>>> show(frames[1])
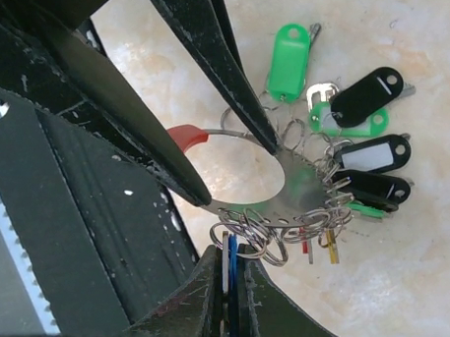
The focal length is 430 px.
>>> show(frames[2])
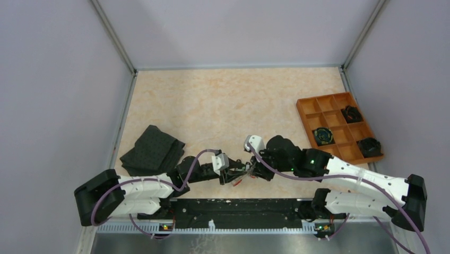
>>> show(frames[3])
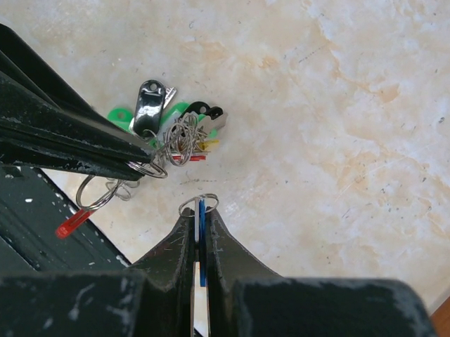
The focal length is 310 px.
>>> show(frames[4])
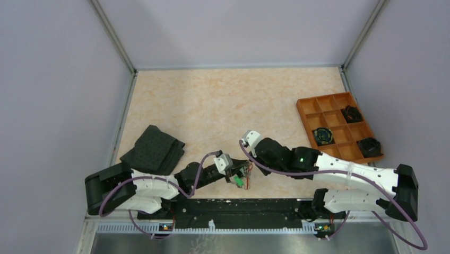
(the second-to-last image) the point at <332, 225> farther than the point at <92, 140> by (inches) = 7.6
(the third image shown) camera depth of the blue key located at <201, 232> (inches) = 4.3
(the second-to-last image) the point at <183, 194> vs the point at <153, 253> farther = point at <183, 194>
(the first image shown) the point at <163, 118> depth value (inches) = 11.7
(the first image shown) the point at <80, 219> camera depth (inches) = 12.0
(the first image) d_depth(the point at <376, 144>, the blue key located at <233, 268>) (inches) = 5.5
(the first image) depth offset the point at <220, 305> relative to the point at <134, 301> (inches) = -7.9
